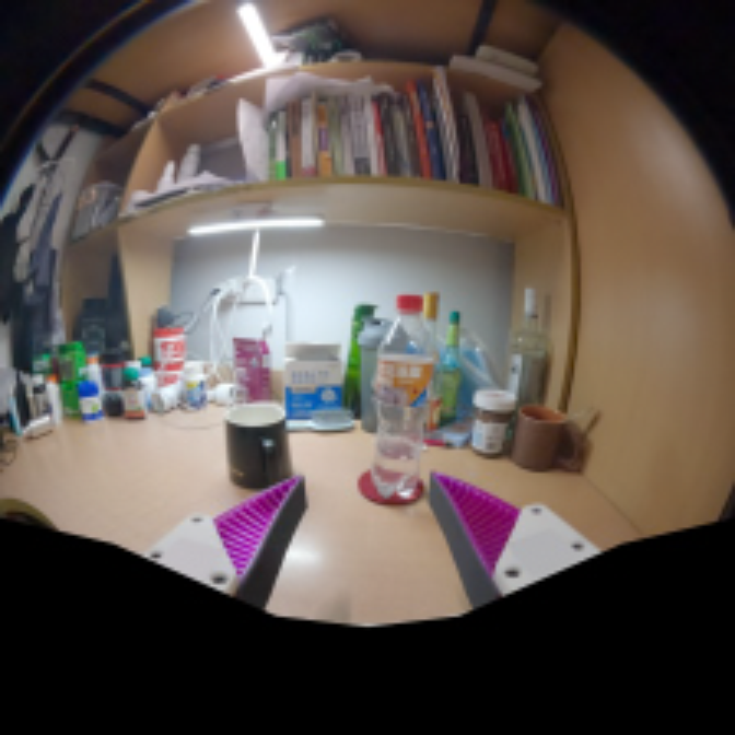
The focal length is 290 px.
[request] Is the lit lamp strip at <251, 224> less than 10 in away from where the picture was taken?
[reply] No
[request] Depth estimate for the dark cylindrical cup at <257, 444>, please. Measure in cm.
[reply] 33.7 cm
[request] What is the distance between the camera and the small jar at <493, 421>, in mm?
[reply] 467 mm
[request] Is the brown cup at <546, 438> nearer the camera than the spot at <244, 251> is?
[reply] Yes
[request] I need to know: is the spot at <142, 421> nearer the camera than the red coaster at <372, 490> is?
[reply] No
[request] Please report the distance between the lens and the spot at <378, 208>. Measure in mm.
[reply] 538 mm
